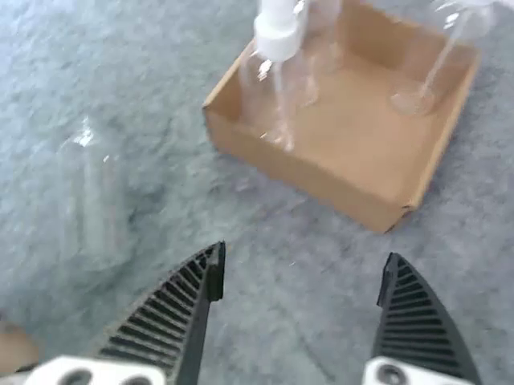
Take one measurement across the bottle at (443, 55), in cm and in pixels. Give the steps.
Actual size ≈ 5.2 cm
Opposite edges: (412, 37), (466, 68)
Size in pixels = √((466 − 412)² + (68 − 37)²) = 62 px
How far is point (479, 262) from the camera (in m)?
0.274
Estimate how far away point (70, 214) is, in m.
0.288
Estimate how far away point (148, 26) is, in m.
0.379
